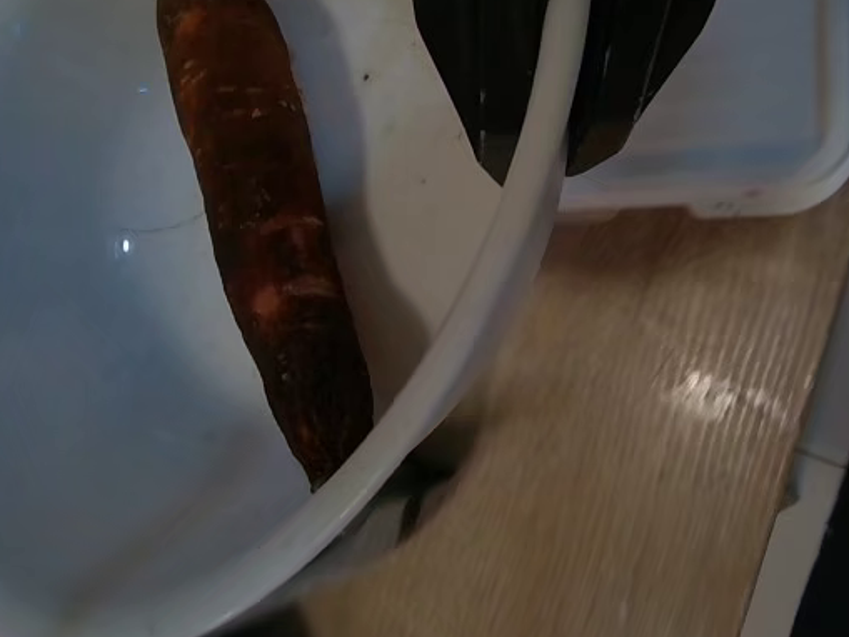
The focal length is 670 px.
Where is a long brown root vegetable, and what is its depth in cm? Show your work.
Position in the image: (276, 257)
Edge pixels: (210, 235), (323, 205)
Size in the image = √((323 - 210)² + (235 - 205)²) = 117 px
Actual size ≈ 2.2 cm
Depth = focal length × actual size / size in the image = 670 × 2.2 / 117 = 12.6 cm
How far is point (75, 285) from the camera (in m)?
0.163
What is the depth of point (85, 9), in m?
0.166
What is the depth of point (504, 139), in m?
0.079
